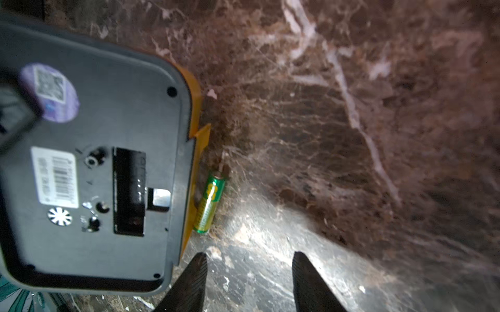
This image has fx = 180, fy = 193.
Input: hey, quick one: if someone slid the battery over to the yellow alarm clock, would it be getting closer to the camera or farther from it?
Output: closer
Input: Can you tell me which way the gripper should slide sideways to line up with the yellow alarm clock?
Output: left
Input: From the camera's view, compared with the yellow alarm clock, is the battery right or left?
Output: right
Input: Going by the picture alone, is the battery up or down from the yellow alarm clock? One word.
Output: down
